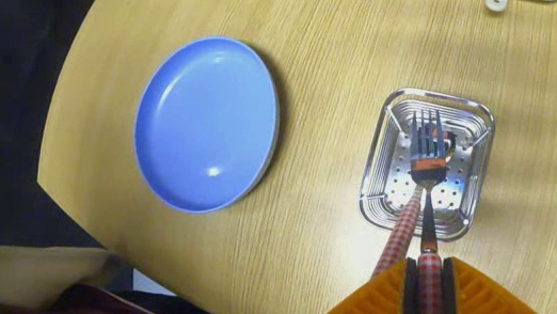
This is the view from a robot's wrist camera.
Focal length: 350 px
the blue plate seen at column 206, row 123 distance to camera: 15.5 inches.
the blue plate seen at column 206, row 123 / the surface at column 393, row 184 distance: 8.8 inches.
the surface at column 528, row 186 depth value: 9.6 inches.
the surface at column 180, row 172 depth: 15.8 inches.
closest between the surface at column 555, row 148 and the surface at column 165, row 16: The surface at column 555, row 148.
range to the surface at column 257, row 32: 15.3 inches.
camera proximity the surface at column 393, row 184 vs the surface at column 347, row 240: The surface at column 393, row 184.
